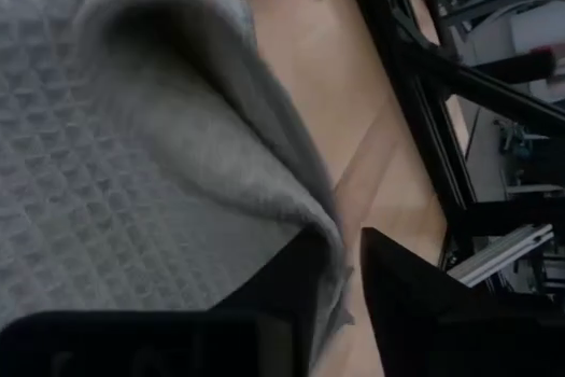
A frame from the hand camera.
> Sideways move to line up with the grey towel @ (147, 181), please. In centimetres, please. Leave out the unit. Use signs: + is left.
7.6
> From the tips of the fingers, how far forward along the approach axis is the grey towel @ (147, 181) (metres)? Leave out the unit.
0.035
